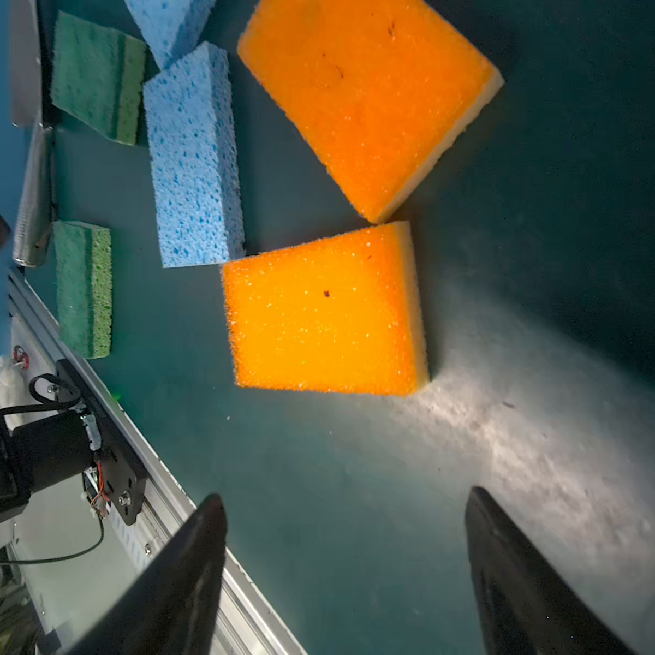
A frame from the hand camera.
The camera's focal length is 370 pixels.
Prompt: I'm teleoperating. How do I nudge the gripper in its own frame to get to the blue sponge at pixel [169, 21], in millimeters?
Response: It's 108mm to the left, 136mm up and 221mm forward in the gripper's frame.

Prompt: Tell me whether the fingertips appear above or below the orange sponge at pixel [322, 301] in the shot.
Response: In the shot, the fingertips are below the orange sponge at pixel [322, 301].

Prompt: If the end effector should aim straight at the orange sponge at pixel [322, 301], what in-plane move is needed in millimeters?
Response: Shift 8mm to the left and 12mm up.

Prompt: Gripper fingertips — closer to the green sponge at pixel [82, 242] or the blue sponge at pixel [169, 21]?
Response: I'd say the blue sponge.

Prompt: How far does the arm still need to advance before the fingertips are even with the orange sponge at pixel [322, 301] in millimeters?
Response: That'd be 95mm.

